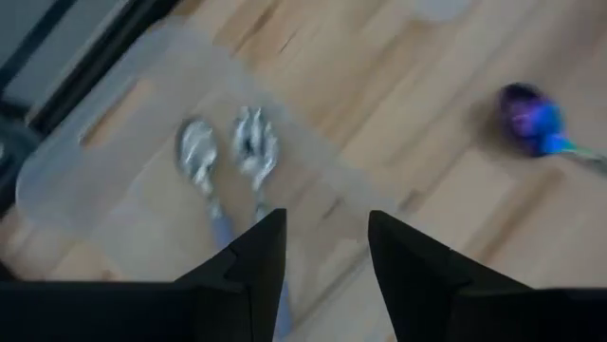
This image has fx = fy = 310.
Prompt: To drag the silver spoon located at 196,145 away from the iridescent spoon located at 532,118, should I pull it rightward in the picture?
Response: no

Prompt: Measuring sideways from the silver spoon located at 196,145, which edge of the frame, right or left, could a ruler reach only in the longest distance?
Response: right

